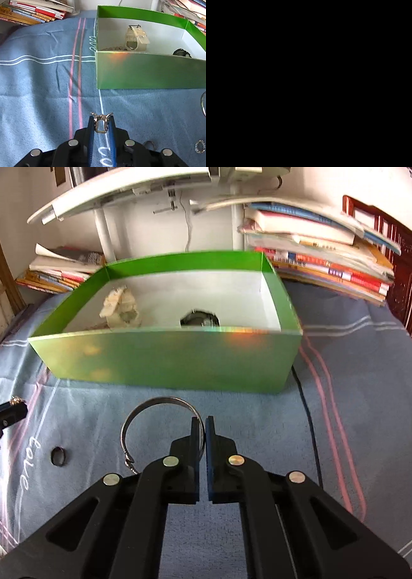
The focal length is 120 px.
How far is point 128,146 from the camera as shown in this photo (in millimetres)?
73

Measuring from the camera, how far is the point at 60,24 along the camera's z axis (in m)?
0.334

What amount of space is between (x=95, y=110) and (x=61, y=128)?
0.053 meters

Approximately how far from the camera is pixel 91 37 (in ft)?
0.959

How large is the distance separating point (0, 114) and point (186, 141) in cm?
30.6

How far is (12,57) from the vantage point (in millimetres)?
247

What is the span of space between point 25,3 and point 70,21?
0.584ft

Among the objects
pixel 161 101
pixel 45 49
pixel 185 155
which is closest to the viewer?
pixel 185 155

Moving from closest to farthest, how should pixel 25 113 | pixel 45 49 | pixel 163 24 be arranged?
pixel 25 113 → pixel 45 49 → pixel 163 24

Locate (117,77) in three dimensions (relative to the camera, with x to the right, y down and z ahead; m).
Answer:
(0.020, -0.008, 0.171)

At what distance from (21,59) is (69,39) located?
0.411ft

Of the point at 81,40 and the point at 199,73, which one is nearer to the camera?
the point at 199,73

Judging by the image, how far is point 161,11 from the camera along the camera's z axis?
1.468ft

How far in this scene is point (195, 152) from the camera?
124 mm

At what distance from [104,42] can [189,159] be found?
11.13 inches

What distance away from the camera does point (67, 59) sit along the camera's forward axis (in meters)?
0.236

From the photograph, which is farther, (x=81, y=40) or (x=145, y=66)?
(x=81, y=40)

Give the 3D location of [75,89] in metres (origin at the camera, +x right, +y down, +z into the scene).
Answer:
(-0.044, 0.009, 0.192)

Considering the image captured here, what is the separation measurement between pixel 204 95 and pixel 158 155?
0.214 metres

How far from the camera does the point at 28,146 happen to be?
0.423 ft

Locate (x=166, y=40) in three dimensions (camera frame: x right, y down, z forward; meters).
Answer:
(0.183, -0.125, 0.304)

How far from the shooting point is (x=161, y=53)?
0.262 meters
